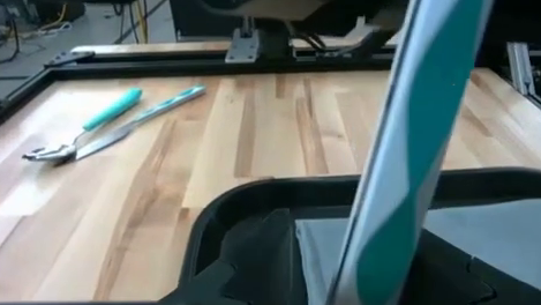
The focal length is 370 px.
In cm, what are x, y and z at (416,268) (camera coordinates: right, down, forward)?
(3.0, 2.4, 7.3)

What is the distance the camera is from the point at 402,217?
0.217 feet

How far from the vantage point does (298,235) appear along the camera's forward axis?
13.45 inches

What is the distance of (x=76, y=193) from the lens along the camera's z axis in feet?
1.468

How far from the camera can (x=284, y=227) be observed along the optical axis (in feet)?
0.303

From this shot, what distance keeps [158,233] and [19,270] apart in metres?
0.121

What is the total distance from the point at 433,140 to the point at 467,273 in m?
0.025

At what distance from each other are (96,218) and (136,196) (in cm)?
4.6

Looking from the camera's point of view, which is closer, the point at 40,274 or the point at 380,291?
the point at 380,291

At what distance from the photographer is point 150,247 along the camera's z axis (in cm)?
36.0

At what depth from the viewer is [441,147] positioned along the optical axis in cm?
6.1

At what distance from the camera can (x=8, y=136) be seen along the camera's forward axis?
576 millimetres

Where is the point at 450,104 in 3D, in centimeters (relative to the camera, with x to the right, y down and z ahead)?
(2.9, -0.8, 5.8)

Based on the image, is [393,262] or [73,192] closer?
[393,262]

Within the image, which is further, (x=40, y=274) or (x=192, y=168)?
(x=192, y=168)

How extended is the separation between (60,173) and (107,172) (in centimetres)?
5.9

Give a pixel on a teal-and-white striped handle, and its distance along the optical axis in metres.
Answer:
(420, 111), 0.059 metres

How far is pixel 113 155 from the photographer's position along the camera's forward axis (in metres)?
0.510
